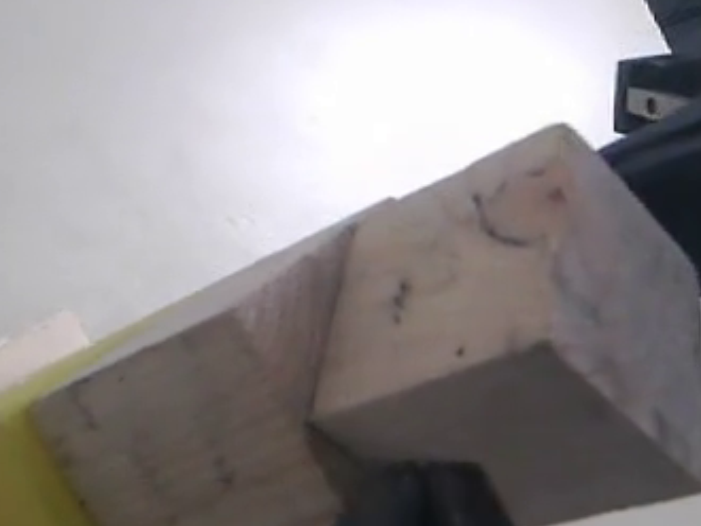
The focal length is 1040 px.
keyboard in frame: No
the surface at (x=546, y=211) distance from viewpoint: 0.134 m
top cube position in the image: (x=521, y=327)
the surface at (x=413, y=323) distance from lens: 0.137 m
